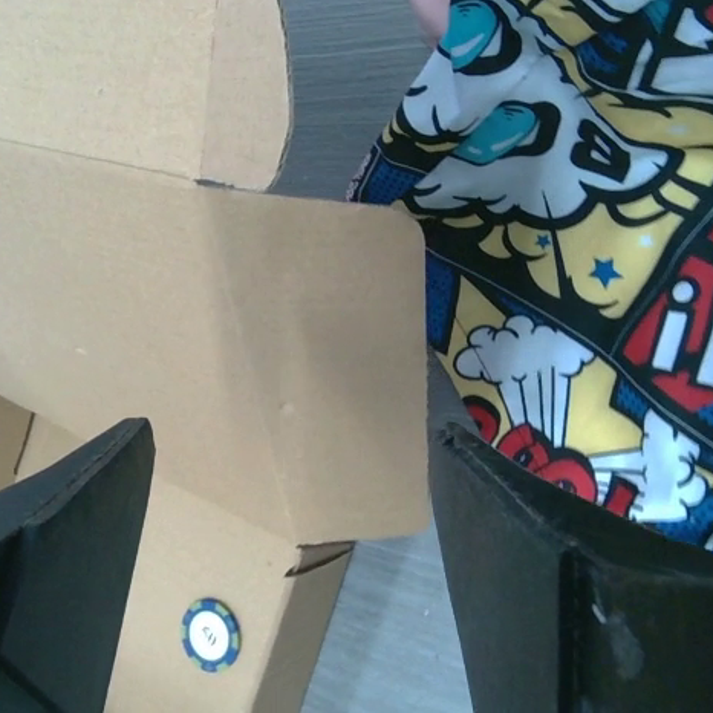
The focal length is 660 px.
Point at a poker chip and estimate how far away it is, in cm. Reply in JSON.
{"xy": [210, 629], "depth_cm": 38.0}
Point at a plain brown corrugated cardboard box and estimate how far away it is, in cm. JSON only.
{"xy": [3, 153], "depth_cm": 21.7}
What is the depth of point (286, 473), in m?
0.257
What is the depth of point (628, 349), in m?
0.274
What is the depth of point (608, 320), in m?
0.284
